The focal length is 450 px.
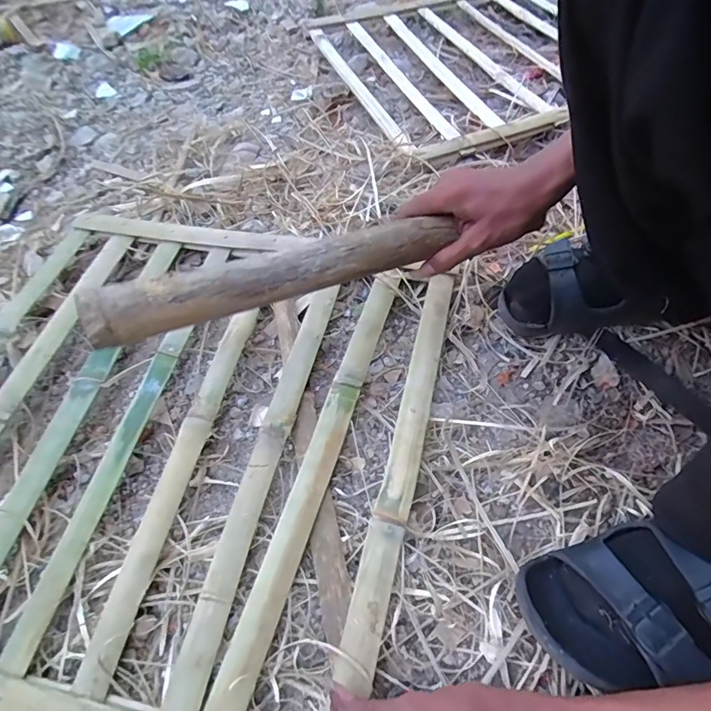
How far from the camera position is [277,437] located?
1.375 ft

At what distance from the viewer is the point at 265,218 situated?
62.4 centimetres

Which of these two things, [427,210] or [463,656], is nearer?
[463,656]

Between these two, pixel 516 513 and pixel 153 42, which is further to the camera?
pixel 153 42

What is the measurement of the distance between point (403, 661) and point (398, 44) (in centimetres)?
105.5

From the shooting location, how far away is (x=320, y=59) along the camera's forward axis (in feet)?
2.99

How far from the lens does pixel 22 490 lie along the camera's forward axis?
399 millimetres

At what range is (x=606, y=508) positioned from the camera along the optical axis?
39.2 centimetres

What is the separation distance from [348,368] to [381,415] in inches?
2.31

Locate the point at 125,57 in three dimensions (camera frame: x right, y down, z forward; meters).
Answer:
(-0.455, -0.590, 0.895)

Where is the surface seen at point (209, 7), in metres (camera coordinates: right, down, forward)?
(-0.337, -0.806, 1.044)

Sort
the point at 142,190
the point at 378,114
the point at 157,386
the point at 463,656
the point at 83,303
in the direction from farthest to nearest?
the point at 378,114 > the point at 142,190 > the point at 157,386 > the point at 463,656 > the point at 83,303

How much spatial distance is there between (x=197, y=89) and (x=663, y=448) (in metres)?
0.95

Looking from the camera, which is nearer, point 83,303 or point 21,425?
point 83,303

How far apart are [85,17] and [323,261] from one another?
1032 millimetres

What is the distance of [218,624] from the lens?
0.34m

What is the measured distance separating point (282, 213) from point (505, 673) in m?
0.55

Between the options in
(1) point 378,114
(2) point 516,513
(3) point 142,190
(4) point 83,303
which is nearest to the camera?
(4) point 83,303

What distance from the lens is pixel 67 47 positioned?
0.90 meters

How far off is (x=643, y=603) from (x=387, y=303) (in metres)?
0.34

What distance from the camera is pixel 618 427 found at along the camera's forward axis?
440mm

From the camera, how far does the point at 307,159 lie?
2.267 ft

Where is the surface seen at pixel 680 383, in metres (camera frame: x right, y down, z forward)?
(0.336, 0.029, 0.468)
